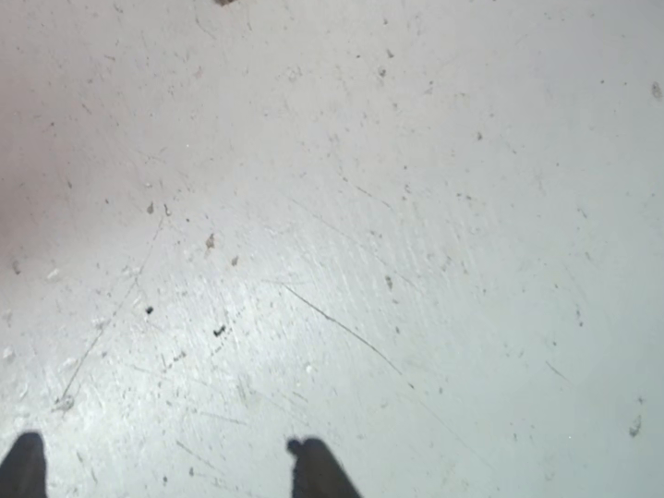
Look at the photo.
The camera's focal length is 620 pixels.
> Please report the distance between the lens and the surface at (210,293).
It's roughly 18 cm from the lens.
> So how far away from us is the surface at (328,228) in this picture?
Around 20 cm.
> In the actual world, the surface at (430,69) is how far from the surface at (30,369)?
About 15 cm apart.
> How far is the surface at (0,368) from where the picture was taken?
It's about 15 cm away.
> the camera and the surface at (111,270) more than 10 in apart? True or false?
False
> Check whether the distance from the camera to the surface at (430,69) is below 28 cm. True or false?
True
